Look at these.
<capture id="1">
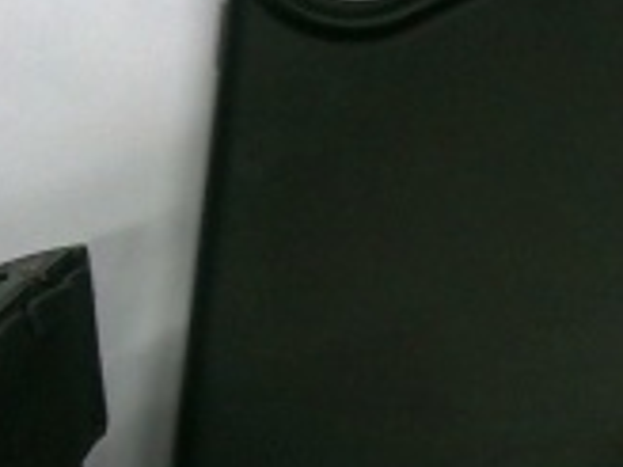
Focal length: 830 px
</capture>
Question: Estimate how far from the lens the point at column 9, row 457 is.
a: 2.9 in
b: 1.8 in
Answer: a

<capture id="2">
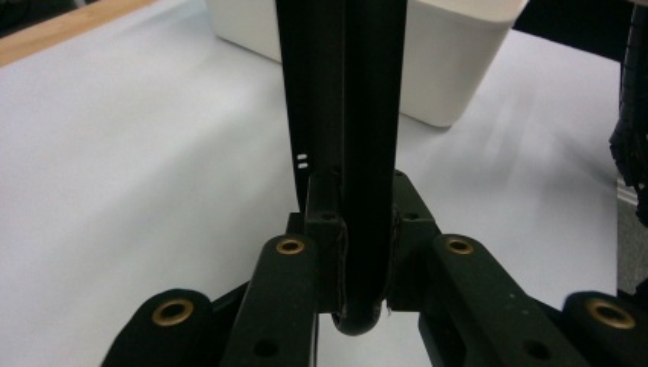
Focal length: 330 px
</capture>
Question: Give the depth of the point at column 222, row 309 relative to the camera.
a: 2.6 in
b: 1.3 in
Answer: a

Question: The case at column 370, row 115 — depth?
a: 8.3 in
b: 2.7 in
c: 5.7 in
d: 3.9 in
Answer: b

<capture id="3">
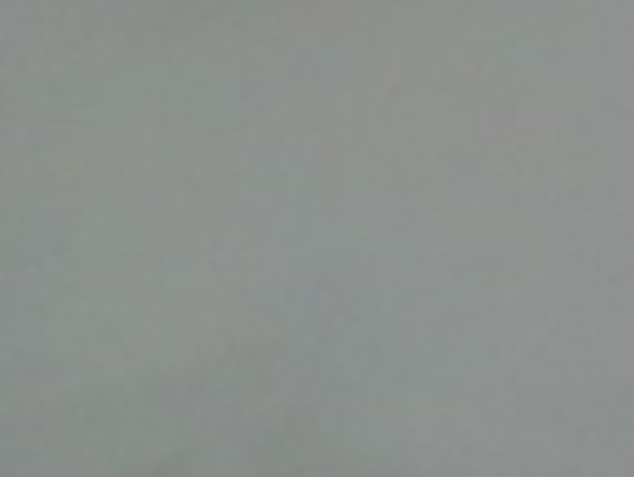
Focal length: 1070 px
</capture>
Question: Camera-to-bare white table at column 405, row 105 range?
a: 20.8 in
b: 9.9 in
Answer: b

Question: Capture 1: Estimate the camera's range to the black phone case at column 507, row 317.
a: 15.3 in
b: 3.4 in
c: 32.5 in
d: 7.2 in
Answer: b

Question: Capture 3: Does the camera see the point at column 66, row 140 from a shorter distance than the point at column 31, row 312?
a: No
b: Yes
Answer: a

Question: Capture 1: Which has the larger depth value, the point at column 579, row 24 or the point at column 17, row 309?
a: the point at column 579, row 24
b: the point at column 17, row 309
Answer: a

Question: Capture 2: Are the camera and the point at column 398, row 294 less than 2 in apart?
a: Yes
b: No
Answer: b

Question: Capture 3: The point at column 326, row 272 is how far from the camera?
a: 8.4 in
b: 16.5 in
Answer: a

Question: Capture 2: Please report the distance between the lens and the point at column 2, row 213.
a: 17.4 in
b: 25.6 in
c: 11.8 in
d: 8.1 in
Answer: d

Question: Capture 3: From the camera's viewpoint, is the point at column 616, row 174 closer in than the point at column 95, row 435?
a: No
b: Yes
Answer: a

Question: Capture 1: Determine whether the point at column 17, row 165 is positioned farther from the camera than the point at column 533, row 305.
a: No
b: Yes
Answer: b

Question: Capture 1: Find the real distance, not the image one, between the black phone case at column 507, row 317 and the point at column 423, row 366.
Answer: 0.4 in

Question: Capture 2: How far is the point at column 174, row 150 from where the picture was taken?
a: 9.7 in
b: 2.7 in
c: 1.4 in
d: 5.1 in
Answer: a

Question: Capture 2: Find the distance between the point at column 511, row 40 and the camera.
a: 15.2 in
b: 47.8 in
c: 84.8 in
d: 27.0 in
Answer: a

